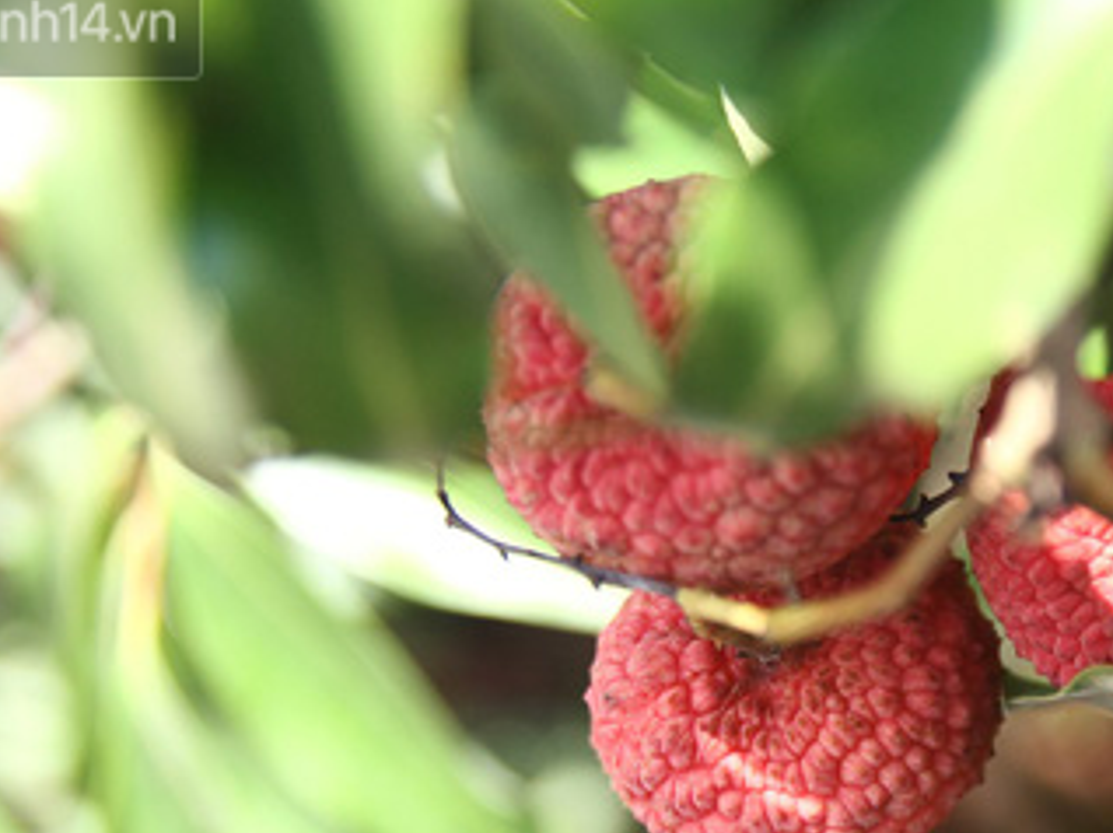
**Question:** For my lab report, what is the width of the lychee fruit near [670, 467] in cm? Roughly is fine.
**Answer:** 3 cm

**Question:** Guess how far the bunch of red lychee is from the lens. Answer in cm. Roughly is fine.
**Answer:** 26 cm

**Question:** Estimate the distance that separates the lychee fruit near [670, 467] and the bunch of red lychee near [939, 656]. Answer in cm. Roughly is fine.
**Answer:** 5 cm

